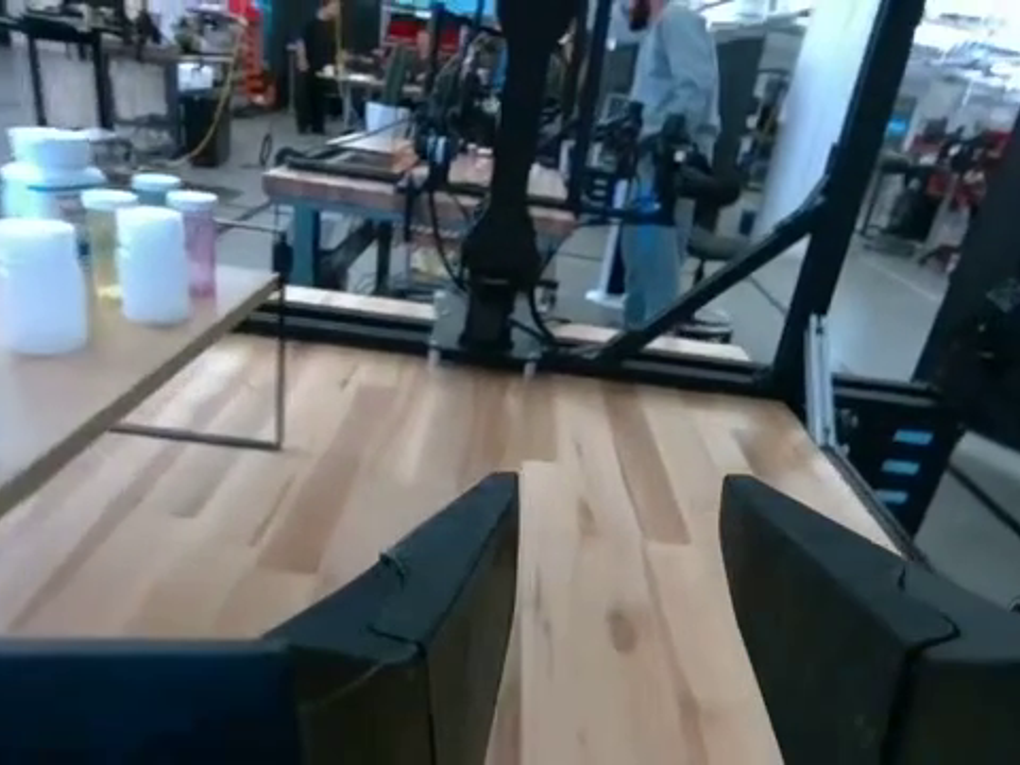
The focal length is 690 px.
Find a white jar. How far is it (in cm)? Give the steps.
Location: (43, 283)
Edge pixels: (33, 220), (50, 352)
Apparent size = sqrt((50 - 33)**2 + (352 - 220)**2) = 133 px
Real size ~ 6.3 cm
Distance from the camera = focal length * real size / apparent size = 690 * 6.3 / 133 = 32.7 cm
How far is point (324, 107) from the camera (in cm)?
416.5
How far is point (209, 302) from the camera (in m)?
0.426
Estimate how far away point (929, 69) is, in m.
4.375
